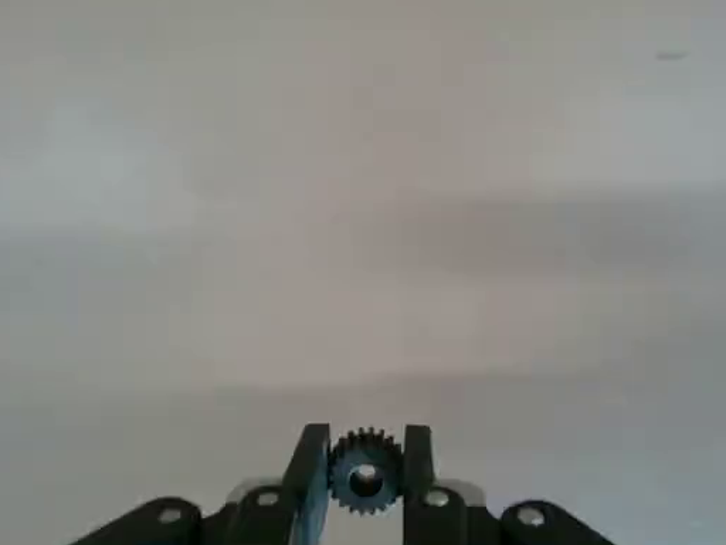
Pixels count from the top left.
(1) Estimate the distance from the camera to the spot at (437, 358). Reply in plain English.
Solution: The camera is 22.0 cm from the spot at (437, 358).
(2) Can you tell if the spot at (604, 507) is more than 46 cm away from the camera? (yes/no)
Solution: no
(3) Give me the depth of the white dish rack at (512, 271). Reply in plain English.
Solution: There isn't a white dish rack in this view.
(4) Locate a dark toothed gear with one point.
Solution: (365, 471)
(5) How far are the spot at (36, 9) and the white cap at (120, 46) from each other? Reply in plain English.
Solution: I can't find the white cap in this picture.
